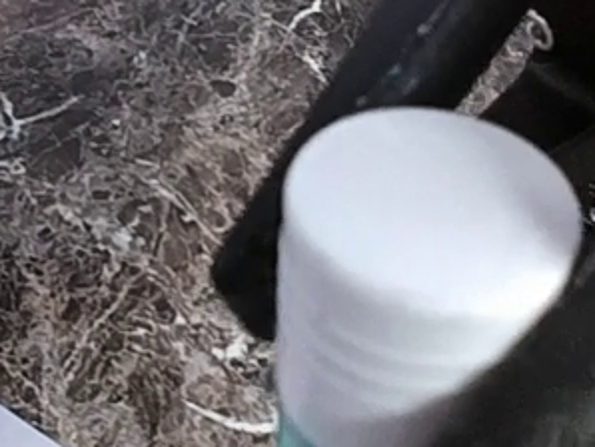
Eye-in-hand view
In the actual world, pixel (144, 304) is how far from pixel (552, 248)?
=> 29.8 cm
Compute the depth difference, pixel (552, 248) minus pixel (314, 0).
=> -47.0 cm
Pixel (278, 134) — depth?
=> 42.4 cm
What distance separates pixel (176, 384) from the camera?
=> 31.2 cm
